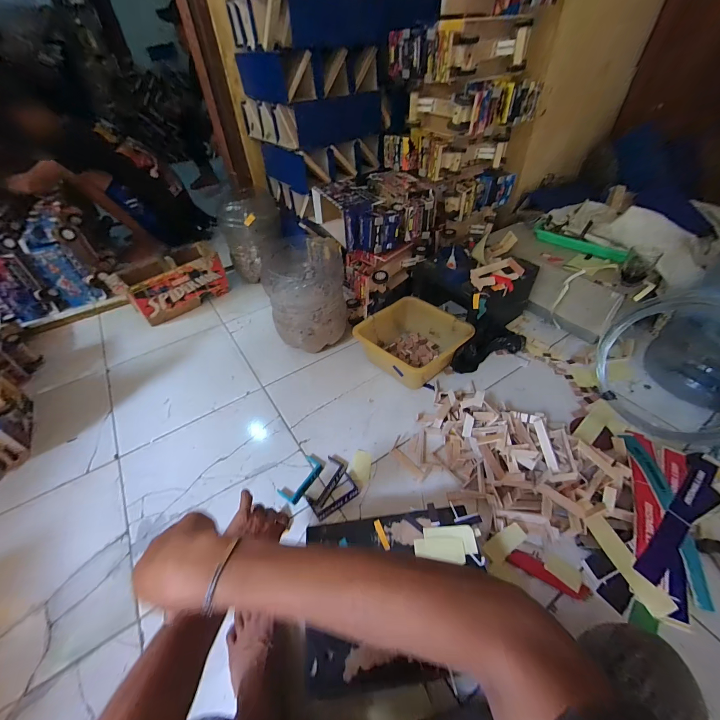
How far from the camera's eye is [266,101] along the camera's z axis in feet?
3.501

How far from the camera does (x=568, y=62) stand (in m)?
1.032

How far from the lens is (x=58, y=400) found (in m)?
0.978

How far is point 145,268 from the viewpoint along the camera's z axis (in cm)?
122.0

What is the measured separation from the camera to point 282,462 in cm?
79.8

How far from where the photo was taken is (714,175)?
91.2 centimetres

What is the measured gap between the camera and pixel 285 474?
2.528ft

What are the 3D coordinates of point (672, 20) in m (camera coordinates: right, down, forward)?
(1.011, -1.100, 1.054)

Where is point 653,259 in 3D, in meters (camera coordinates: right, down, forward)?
(0.732, -0.251, 0.813)

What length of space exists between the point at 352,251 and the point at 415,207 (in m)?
0.225

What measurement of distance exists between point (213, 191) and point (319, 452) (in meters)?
2.147

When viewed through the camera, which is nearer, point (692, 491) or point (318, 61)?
point (692, 491)

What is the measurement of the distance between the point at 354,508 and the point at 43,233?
4.468ft

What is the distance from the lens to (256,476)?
30.50 inches

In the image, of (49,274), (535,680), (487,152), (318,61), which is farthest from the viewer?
(49,274)

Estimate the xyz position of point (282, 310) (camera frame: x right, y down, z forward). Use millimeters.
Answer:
(-226, -144, 944)

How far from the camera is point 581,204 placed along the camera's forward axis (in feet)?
3.433

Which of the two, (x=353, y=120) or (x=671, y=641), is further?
(x=353, y=120)

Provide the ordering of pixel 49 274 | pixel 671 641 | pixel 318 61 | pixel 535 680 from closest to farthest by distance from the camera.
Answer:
pixel 535 680 < pixel 671 641 < pixel 318 61 < pixel 49 274

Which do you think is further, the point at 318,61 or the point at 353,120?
the point at 353,120

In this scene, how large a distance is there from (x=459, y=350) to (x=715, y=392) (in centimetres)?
57.8

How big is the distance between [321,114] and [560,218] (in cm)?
83.9

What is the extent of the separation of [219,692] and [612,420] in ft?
3.214
